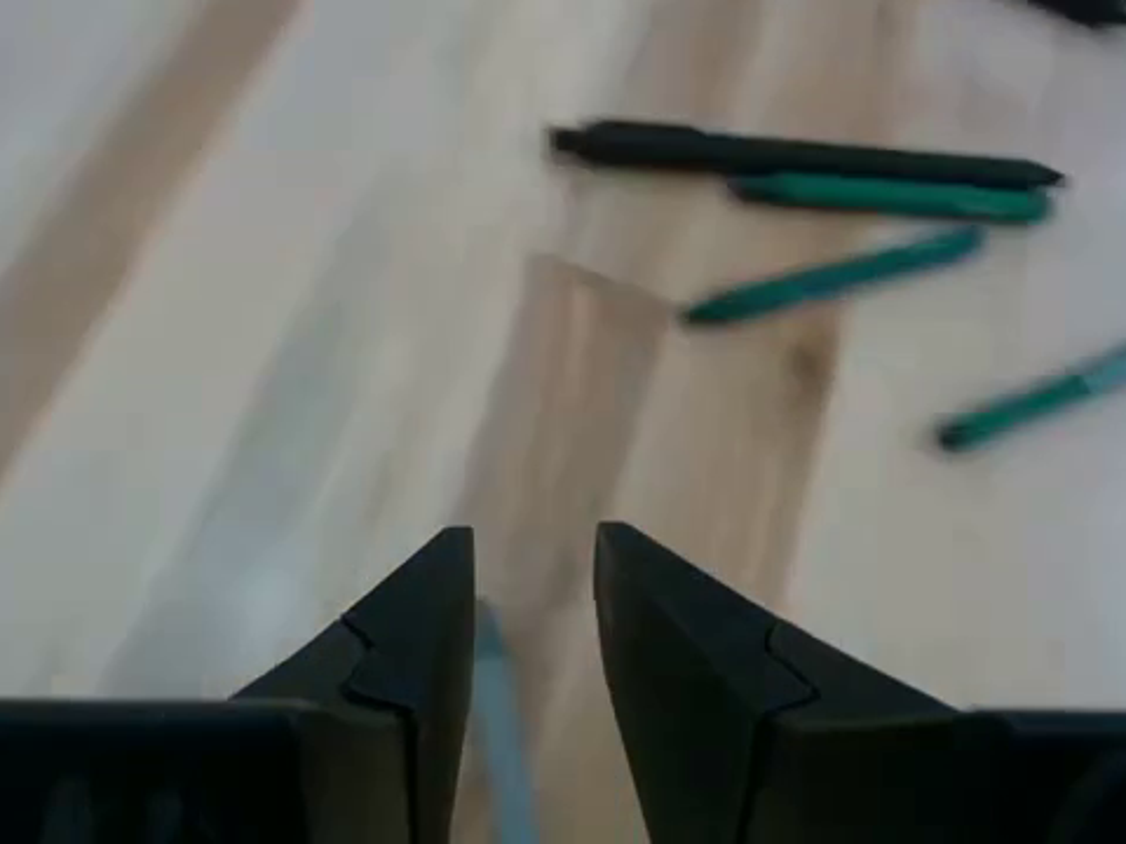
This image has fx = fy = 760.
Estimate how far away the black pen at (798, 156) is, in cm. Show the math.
Real span ~ 14.3 cm
Edges: (551, 138), (1064, 177)
Span in pixels = sqrt((1064 - 551)**2 + (177 - 138)**2) = 514 px
Distance from the camera = focal length * real span / span in pixels = 760 * 14.3 / 514 = 21.1 cm
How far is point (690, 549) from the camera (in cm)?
17.4
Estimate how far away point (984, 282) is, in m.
0.20
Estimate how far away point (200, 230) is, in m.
0.19
